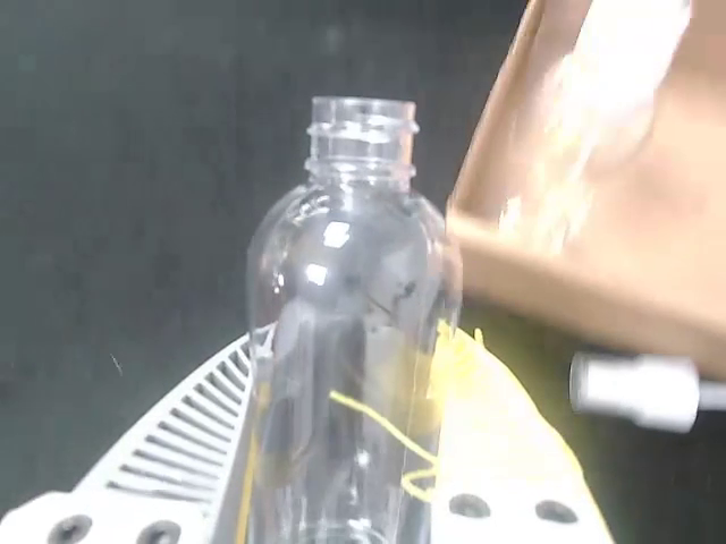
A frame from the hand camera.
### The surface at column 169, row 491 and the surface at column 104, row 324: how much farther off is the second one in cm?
approx. 17.9 cm

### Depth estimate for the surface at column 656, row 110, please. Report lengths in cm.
approx. 27.2 cm

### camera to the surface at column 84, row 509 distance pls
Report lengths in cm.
approx. 7.1 cm

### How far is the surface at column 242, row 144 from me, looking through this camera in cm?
approx. 29.1 cm

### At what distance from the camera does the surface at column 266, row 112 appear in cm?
approx. 29.7 cm

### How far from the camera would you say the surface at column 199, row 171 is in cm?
approx. 28.8 cm

